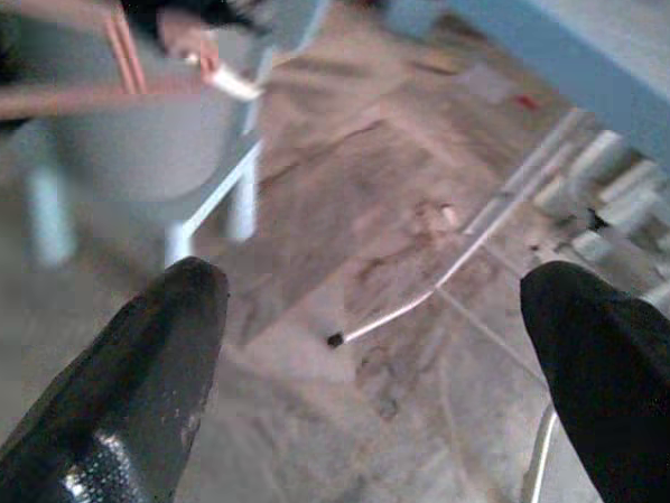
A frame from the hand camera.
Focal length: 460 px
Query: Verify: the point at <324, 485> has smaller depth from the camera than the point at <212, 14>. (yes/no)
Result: No
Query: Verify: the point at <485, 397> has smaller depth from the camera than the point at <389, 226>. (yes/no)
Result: Yes
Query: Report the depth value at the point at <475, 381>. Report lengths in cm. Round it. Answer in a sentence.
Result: The point at <475, 381> has a depth from the camera of 102 centimetres.
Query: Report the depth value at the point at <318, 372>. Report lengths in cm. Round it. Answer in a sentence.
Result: Relative to the camera, the point at <318, 372> sits at a depth of 92 centimetres.
